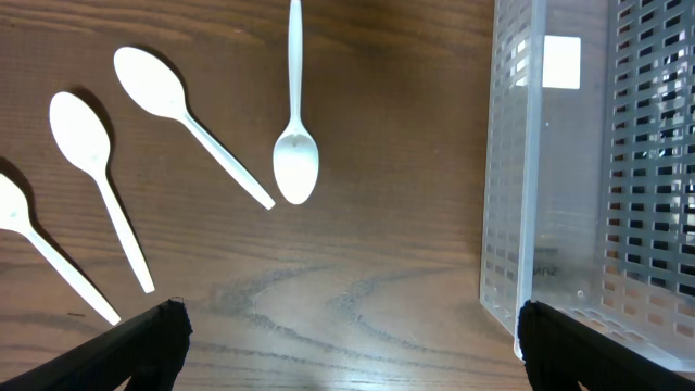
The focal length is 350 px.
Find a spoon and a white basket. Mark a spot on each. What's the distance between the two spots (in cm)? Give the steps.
Spoon: at (153, 86), depth ≈ 28.3 cm
White basket: at (590, 226), depth ≈ 30.7 cm
Difference across the image ≈ 38.8 cm
Depth difference = 30.7 - 28.3 = 2.4 cm
Straight-line distance = √(difference across the image² + depth difference²) = √(38.8² + 2.4²) = 38.9 cm
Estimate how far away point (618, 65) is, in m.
0.299
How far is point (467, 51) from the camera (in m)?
0.302
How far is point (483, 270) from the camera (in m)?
0.299
